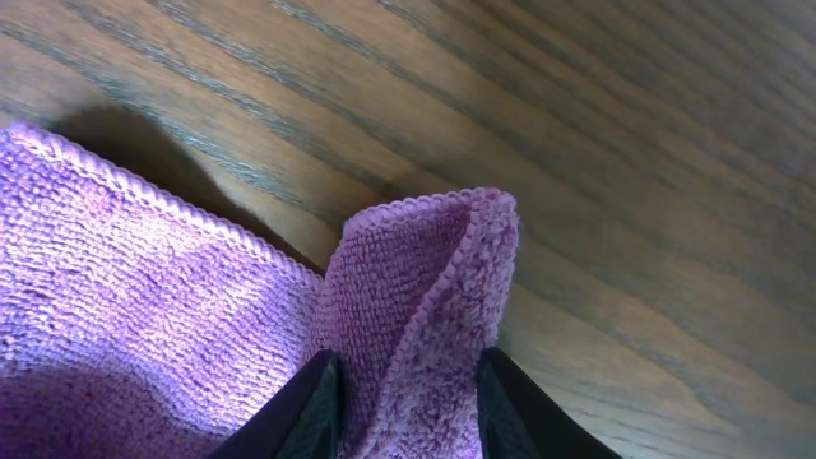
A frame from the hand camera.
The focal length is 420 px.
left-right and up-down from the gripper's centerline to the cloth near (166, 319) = left by 2 in, up by 0 in
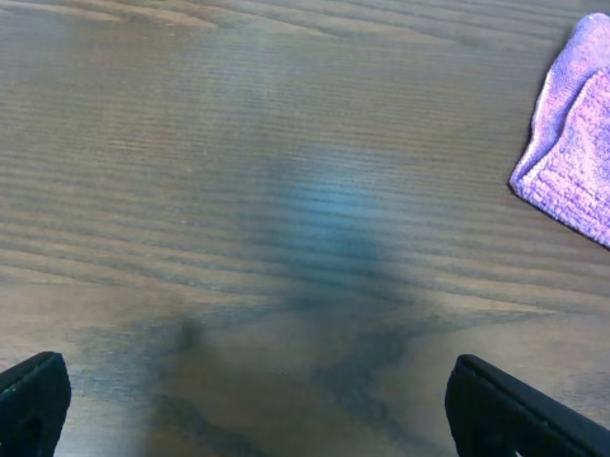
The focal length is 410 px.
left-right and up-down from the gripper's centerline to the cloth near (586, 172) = right by 7 in, up by 0 in
